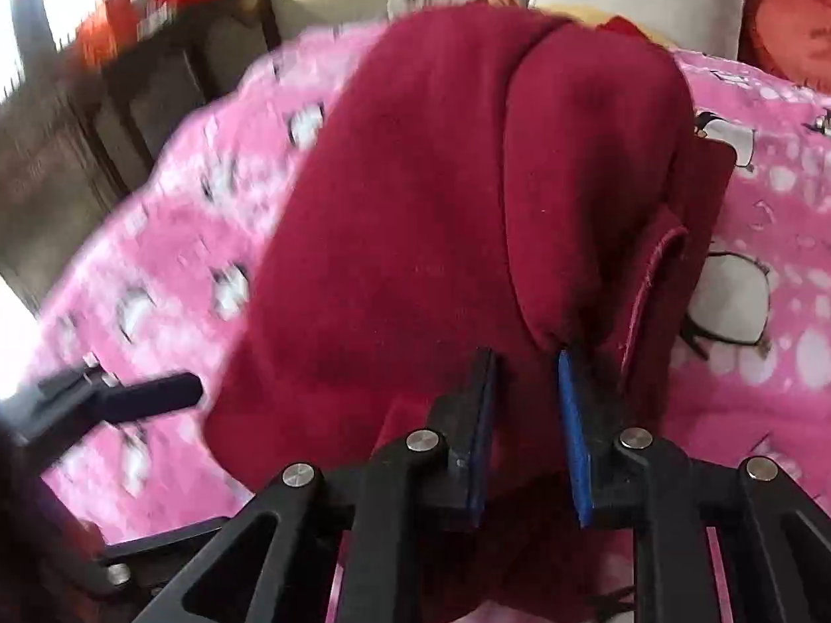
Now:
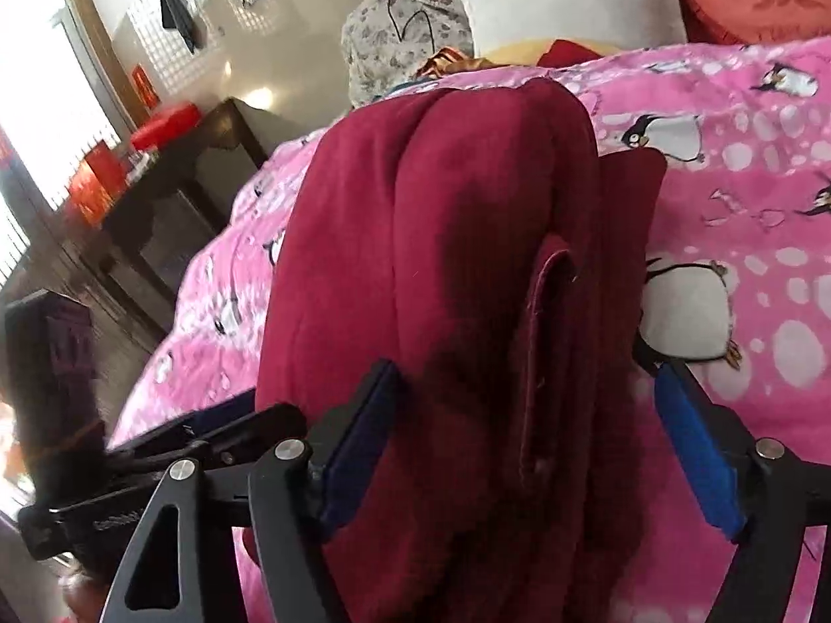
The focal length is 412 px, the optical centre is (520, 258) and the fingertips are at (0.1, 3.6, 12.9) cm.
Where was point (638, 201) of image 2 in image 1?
[711, 188]
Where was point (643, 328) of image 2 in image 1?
[693, 300]
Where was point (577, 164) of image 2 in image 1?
[685, 140]
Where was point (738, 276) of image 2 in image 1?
[777, 279]
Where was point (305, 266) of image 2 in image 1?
[362, 157]
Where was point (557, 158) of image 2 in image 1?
[679, 128]
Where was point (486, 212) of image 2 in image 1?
[615, 160]
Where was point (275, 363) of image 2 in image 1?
[298, 255]
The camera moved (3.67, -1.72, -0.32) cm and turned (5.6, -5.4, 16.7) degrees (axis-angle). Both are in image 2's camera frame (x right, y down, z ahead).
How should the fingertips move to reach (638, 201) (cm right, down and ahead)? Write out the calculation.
Match in image 1: (711, 188)
Lens distortion: too large to triangulate
Depth ≈ 15.6 cm
Right of the camera ≈ 4.7 cm
Down from the camera ≈ -2.3 cm
Offset = (right, down, depth) − fingertips = (4.7, -2.3, 15.6) − (0.1, 3.6, 12.9) = (4.6, -5.9, 2.7) cm
Would closing now pinch that exact spot? no
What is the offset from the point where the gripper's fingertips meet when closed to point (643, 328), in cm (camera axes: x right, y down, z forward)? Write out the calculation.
Match in image 1: (693, 300)
Lens distortion: small
Without the rotation = (693, 300) rotated by (-5.6, 5.4, -16.7) degrees = (753, 283)
Disparity in x = 753 − 643 = 110 px
Pixels from centre = 753 − 520 = 233 px
Depth = (focal length × move right − pixels from centre × move ahead) ÷ disparity = (412 × 3.67 − 233 × (-0.32)) ÷ 110 = (1512.04 − (-74.56)) ÷ 110 = 1586.6 ÷ 110 = 14.4 cm
Right of the camera ≈ 4.5 cm
Down from the camera ≈ 2.6 cm
Offset = (right, down, depth) − fingertips = (4.5, 2.6, 14.4) − (0.1, 3.6, 12.9) = (4.4, -1.0, 1.5) cm
Would closing now pinch that exact spot? no
